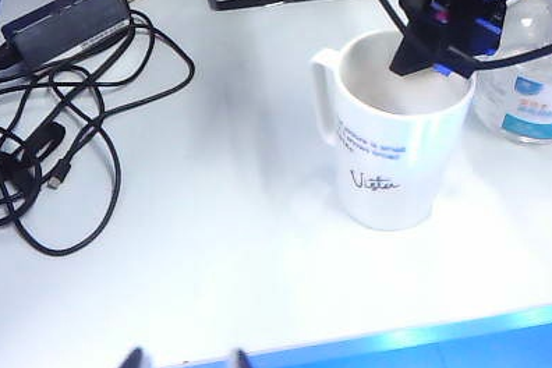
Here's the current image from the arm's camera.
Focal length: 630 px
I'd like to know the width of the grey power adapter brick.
45 mm
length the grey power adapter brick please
110 mm
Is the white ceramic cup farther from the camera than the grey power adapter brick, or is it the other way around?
the grey power adapter brick
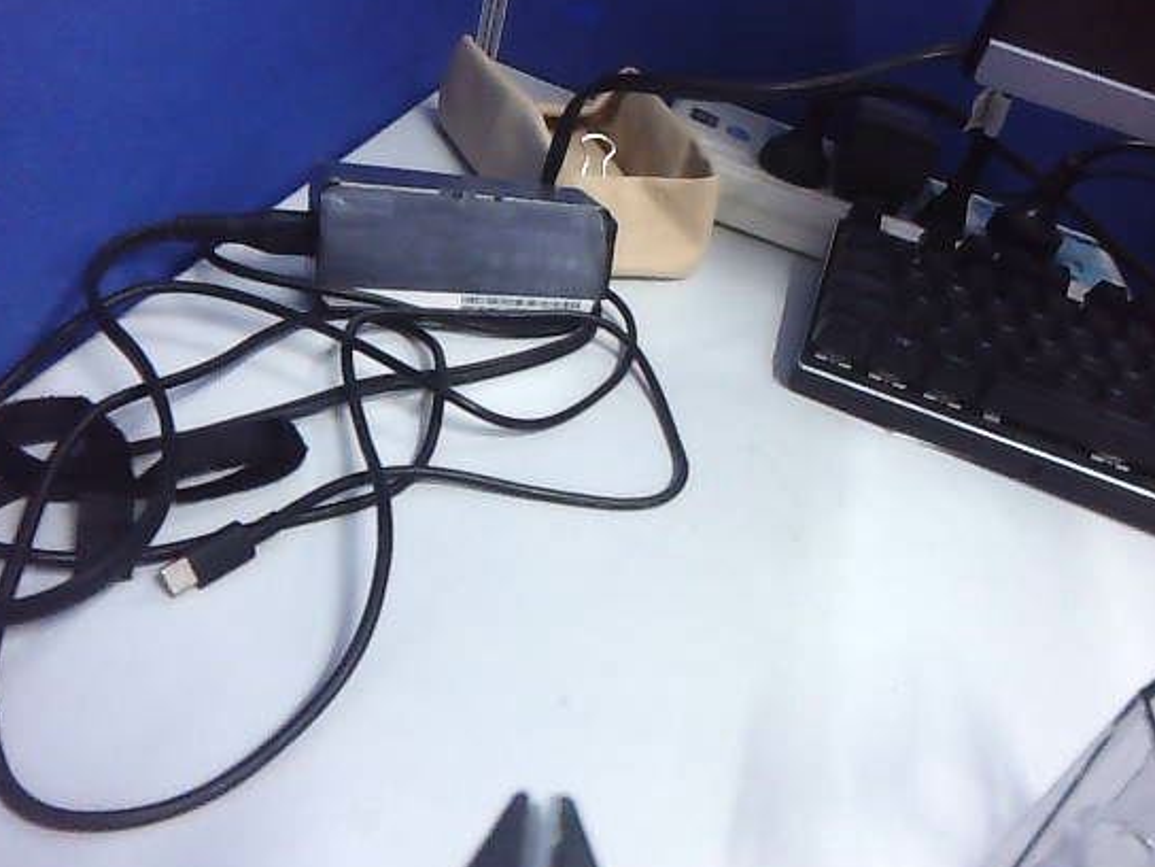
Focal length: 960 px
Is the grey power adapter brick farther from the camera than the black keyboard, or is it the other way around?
the black keyboard
